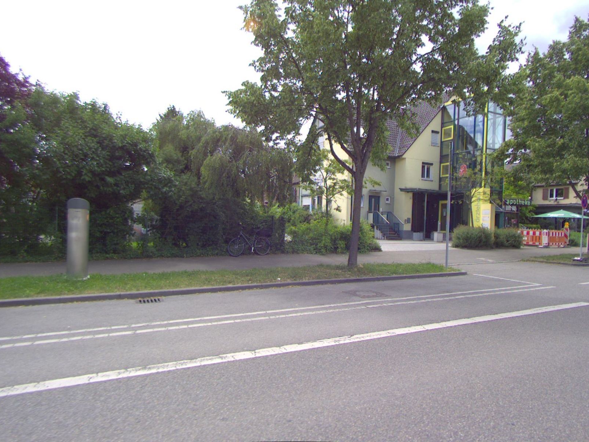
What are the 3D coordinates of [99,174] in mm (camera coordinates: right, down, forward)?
(-5922, -1362, 11038)

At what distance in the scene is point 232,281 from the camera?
28.1 ft

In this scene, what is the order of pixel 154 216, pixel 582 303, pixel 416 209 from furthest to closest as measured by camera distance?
1. pixel 416 209
2. pixel 154 216
3. pixel 582 303

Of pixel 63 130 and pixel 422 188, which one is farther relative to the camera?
pixel 422 188

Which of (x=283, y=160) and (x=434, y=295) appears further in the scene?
(x=283, y=160)

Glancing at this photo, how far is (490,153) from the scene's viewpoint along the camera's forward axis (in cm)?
1925

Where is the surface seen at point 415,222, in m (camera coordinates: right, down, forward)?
(9.53, 0.12, 28.38)

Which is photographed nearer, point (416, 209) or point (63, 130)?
point (63, 130)

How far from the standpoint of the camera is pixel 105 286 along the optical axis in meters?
7.49

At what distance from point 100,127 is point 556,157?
60.1 feet

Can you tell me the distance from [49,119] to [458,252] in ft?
57.1

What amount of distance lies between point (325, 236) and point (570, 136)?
1165cm

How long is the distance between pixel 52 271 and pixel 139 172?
3.95 m

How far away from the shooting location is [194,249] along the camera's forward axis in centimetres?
1279

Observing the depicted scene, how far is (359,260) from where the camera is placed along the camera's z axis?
12.3 metres

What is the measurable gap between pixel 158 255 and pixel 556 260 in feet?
54.2

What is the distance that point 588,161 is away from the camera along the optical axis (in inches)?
627

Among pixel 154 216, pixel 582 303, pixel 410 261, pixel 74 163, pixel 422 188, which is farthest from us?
pixel 422 188

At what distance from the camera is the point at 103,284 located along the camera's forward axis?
25.4 ft

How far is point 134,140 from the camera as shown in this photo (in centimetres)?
1125

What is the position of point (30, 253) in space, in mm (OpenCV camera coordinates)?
(-7882, 944, 10851)

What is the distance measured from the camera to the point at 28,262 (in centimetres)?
1006

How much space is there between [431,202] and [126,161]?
23713 millimetres
